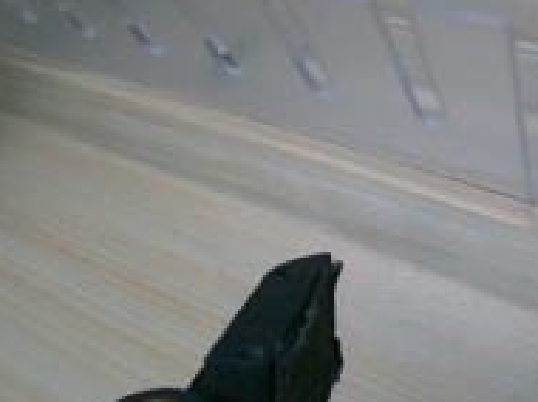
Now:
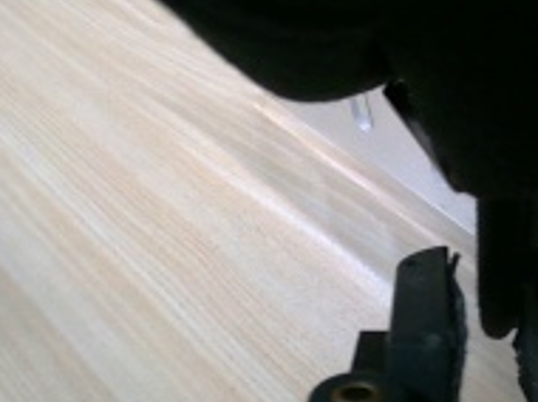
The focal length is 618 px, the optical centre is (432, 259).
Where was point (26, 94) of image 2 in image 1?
out of view
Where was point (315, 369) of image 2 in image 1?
[25, 213]
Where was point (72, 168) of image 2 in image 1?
out of view
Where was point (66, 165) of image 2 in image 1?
out of view
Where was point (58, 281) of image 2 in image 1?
out of view
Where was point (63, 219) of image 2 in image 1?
out of view
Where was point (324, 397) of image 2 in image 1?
on the gripper
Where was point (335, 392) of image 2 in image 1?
on the gripper
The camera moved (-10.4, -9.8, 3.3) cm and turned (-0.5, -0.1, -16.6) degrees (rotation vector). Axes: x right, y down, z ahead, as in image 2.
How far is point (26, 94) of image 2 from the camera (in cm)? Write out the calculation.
Match in image 1: out of view, so can't triangulate
Estimated depth ~ 27.7 cm
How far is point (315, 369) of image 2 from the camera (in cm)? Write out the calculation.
Match in image 1: (25, 213)
Lens distortion: small
Without the rotation = (25, 213) rotated by (0.5, 0.1, 16.6) degrees = (57, 93)
Disparity in y = 93 - 369 = -276 px
Pixels from centre = 93 - 259 = -166 px
Depth = (focal length * move down - pixels from centre * move ahead) / disparity = (618 * (-9.8) - (-166) * 3.3) / (-276) = (-6056.4 - (-547.8)) / (-276) = -5508.6 / (-276) = 20.0 cm
